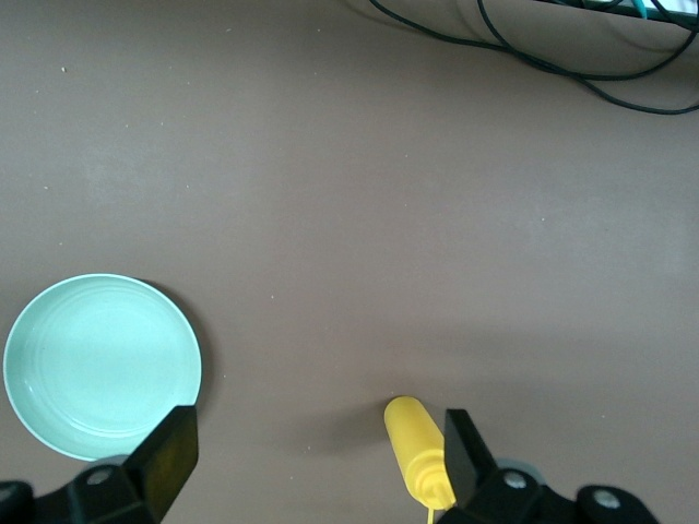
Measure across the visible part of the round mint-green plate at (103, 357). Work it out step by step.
True span ≈ 19.5 cm
Edge pixels: (22, 422), (173, 304)
Span in the image = sqrt((173 - 22)^2 + (422 - 304)^2) = 192 px
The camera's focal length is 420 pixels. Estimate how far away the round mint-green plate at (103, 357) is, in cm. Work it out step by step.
Depth = focal length * true span / span in the image = 420 * 19.5 / 192 = 42.7 cm
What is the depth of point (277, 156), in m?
0.460
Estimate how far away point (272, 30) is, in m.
0.453
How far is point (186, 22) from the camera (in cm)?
44.7
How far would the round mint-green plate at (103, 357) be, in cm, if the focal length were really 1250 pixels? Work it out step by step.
Depth = focal length * true span / span in the image = 1250 * 19.5 / 192 = 127.0 cm
